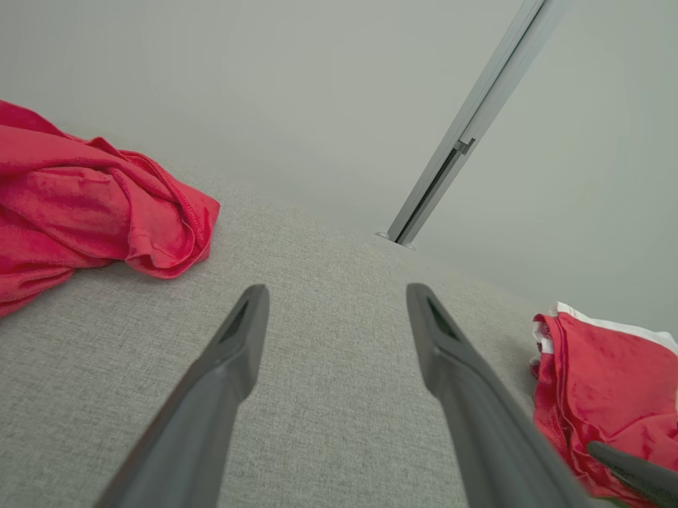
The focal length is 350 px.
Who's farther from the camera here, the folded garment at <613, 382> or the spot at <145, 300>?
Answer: the folded garment at <613, 382>
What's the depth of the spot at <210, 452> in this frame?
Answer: Approximately 6.2 centimeters.
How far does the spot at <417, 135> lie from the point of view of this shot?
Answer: Looks like 69.5 centimeters.
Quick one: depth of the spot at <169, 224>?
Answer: Looks like 24.1 centimeters.
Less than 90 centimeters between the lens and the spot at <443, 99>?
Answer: yes
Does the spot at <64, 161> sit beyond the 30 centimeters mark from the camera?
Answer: no
